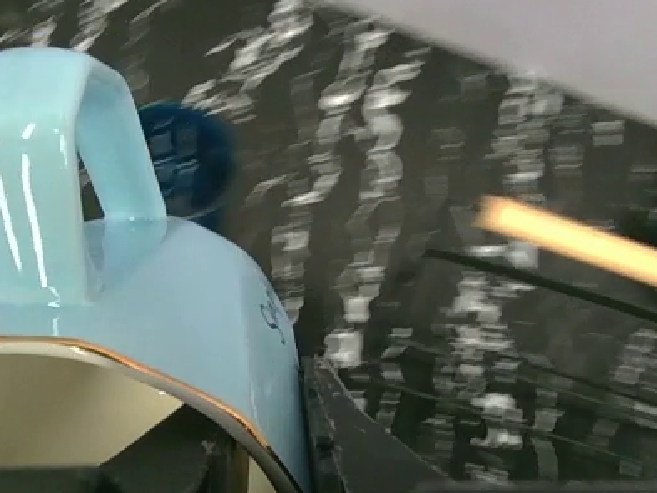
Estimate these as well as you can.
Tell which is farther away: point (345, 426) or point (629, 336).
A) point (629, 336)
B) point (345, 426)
A) point (629, 336)
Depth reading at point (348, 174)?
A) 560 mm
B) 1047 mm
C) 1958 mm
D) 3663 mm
A) 560 mm
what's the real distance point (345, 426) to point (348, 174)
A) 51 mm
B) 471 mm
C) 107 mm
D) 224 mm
B) 471 mm
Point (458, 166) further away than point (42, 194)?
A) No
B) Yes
B) Yes
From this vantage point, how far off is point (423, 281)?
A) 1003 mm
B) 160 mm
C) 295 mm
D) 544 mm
D) 544 mm
